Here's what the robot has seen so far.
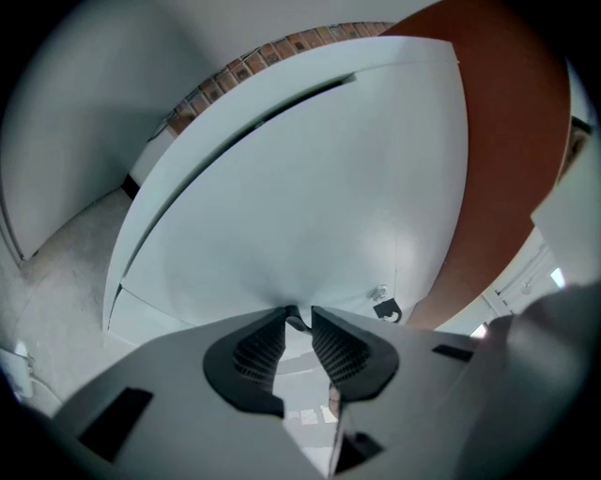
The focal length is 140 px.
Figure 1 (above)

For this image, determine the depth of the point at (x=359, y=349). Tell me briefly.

Its depth is about 5.7 centimeters.

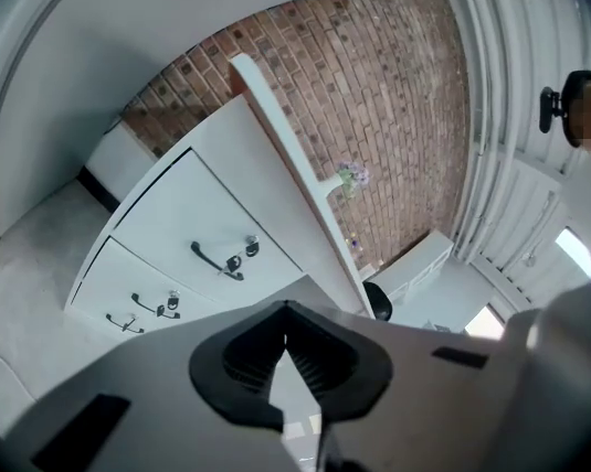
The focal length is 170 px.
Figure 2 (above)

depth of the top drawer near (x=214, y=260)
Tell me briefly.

Roughly 25.2 centimeters from the viewpoint.

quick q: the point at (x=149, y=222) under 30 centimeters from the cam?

yes

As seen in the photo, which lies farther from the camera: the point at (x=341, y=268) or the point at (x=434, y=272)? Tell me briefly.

I think the point at (x=434, y=272).

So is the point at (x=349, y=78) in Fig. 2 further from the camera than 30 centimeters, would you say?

yes

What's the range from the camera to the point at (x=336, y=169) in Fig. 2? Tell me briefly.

Close to 82.8 centimeters.

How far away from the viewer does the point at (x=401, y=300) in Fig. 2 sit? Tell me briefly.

The camera is 204.5 centimeters from the point at (x=401, y=300) in Fig. 2.

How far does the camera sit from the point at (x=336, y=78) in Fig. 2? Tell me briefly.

Close to 54.0 centimeters.

